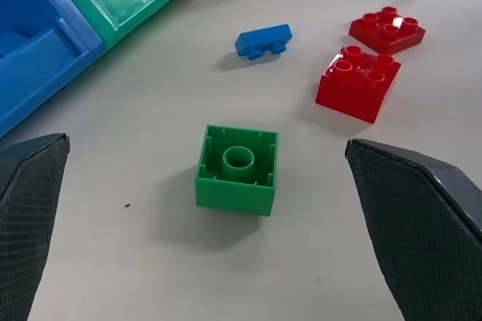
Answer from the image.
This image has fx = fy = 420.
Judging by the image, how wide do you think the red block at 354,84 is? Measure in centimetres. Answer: 3.2 cm.
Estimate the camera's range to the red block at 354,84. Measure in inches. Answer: 8.2 in.
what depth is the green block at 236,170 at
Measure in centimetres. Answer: 17.1 cm.
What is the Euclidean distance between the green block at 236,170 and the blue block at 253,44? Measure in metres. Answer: 0.107 m.
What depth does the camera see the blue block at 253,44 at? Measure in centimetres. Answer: 25.1 cm.
